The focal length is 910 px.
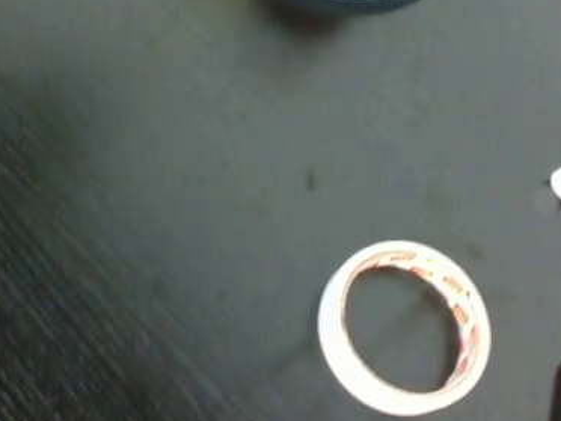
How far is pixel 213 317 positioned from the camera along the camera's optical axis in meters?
0.490

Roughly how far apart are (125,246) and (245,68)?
138 mm

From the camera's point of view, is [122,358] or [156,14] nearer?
[122,358]

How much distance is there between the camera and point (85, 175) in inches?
19.53

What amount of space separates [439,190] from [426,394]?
12.6 cm

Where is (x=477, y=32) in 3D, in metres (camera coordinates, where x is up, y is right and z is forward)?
(0.121, 0.133, 0.618)

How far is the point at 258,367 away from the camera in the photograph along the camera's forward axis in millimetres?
488

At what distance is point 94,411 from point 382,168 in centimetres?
22.4

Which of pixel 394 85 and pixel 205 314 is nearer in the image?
pixel 205 314

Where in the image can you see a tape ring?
(403,325)

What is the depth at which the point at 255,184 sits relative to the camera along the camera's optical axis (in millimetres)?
526

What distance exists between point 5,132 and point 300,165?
0.170m

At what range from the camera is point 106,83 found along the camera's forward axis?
519 mm

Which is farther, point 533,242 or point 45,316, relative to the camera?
point 533,242

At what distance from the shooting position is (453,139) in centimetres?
58.0

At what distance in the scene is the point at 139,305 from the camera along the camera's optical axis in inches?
18.89

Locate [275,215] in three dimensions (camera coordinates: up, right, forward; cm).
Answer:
(-0.3, -0.3, 52.3)

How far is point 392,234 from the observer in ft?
1.780
